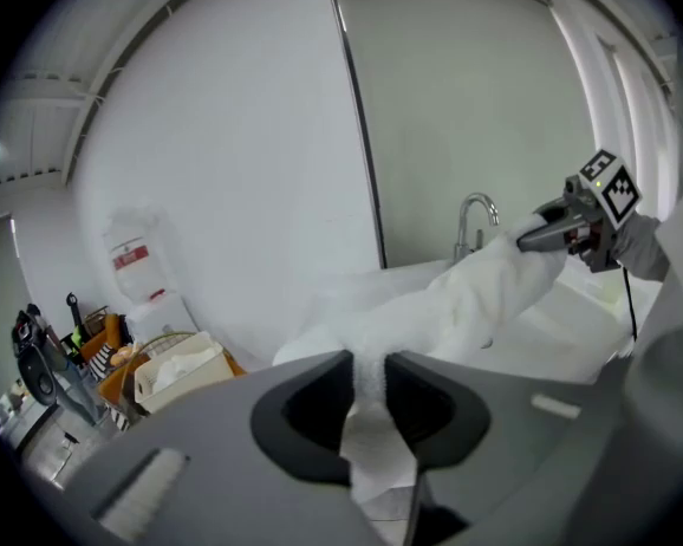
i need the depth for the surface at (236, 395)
5.8 cm
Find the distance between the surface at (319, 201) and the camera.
52.6 cm
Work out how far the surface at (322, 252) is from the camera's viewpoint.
58.9 cm
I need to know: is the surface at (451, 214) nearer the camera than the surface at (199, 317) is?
yes
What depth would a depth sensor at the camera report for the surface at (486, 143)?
47.1 cm
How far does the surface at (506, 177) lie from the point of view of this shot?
50.3 cm
